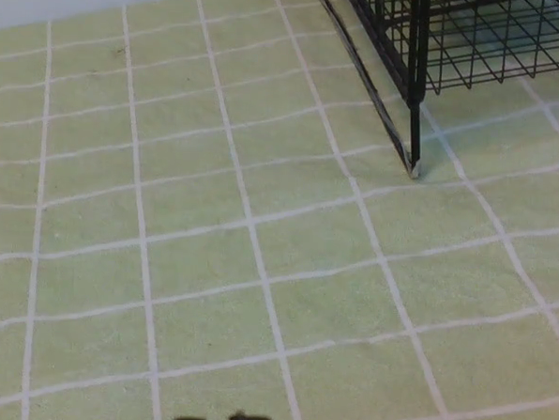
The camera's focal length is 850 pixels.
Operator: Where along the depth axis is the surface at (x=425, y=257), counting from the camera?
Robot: That's 35.1 centimeters.
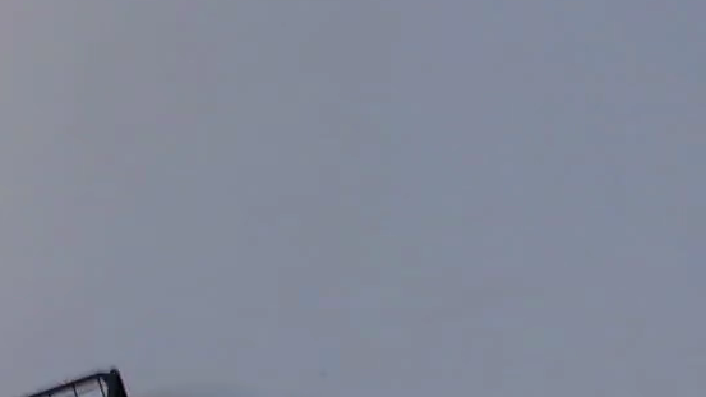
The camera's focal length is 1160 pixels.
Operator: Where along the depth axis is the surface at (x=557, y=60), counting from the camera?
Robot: That's 57.7 centimeters.
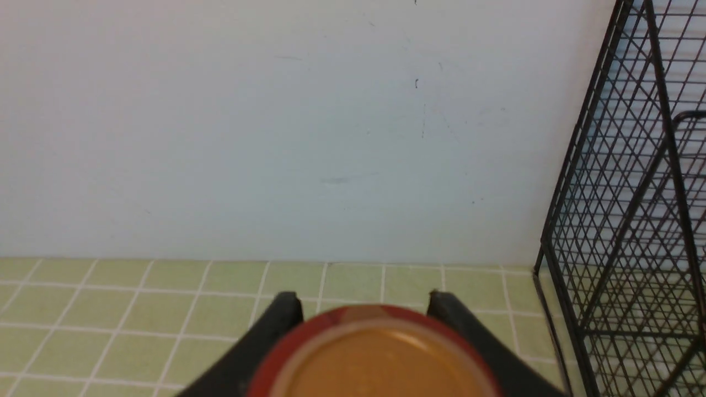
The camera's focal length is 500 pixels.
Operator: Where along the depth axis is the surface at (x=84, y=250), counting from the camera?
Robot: That's 42.4 centimeters.
